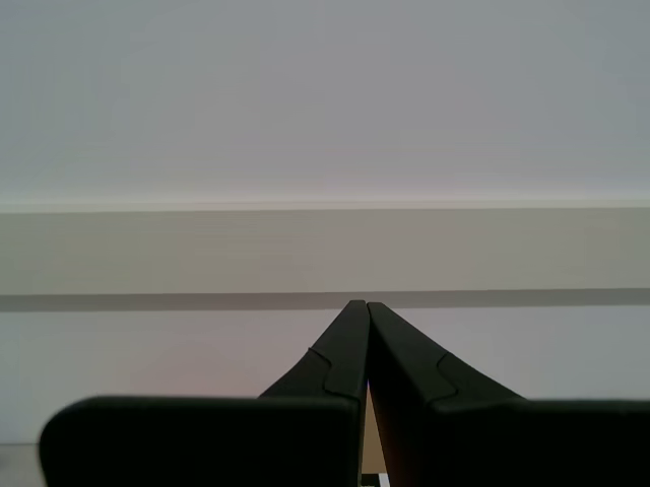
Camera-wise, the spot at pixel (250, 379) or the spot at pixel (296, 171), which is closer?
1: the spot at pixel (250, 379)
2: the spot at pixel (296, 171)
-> 2
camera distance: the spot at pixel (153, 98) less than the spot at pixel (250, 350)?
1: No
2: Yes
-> 2
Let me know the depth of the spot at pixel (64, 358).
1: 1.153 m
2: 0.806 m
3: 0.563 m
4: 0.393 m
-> 3
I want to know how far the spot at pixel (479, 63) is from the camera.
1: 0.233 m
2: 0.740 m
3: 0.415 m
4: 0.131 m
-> 3
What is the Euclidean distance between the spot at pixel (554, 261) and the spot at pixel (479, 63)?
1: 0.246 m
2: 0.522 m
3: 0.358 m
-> 1
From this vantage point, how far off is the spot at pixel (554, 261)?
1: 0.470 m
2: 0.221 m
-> 1
